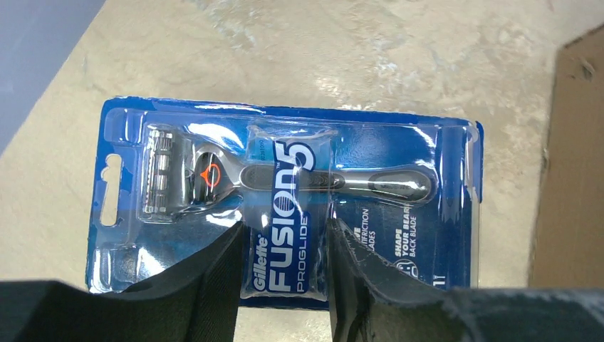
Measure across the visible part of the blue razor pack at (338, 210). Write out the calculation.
True span ≈ 18.5 cm
Edges: (93, 195), (477, 219)
Apparent span = √((477 - 93)² + (219 - 195)²) = 385 px
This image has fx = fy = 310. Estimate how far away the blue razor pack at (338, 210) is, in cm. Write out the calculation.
Depth = focal length · true span / apparent span = 310 · 18.5 / 385 = 14.9 cm
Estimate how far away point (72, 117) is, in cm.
23.5
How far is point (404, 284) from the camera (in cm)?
7.4
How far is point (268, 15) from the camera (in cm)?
22.7
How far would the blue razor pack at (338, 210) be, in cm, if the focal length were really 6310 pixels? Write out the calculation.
Depth = focal length · true span / apparent span = 6310 · 18.5 / 385 = 303.2 cm
